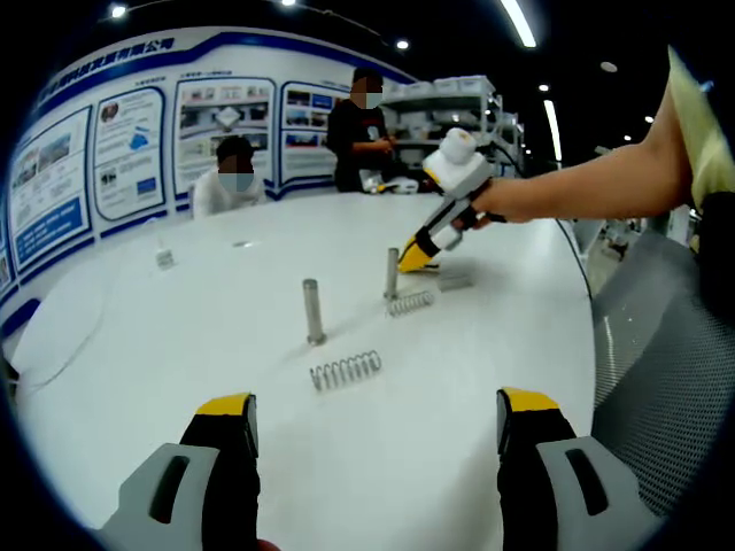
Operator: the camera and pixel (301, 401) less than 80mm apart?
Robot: no
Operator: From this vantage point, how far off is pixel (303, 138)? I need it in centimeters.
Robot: about 206.3cm
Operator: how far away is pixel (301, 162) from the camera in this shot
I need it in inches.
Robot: about 85.3in
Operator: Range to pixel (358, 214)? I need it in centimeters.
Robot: about 73.9cm
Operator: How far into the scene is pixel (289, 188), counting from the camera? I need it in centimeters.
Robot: about 220.7cm
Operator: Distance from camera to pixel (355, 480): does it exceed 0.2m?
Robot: no
